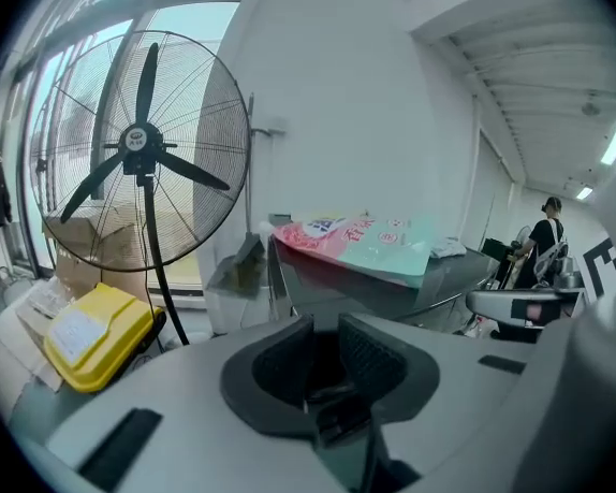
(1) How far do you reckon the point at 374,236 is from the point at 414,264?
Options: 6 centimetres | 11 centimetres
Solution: 6 centimetres
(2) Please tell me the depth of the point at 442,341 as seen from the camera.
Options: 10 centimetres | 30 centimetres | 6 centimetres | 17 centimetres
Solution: 6 centimetres
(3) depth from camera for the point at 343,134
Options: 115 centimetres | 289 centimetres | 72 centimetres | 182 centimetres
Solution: 72 centimetres
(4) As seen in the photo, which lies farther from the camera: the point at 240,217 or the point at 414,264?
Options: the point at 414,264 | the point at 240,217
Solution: the point at 240,217
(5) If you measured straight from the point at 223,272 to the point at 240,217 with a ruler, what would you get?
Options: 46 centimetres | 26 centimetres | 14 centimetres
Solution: 26 centimetres
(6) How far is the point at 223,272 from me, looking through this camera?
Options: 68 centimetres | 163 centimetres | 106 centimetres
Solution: 68 centimetres
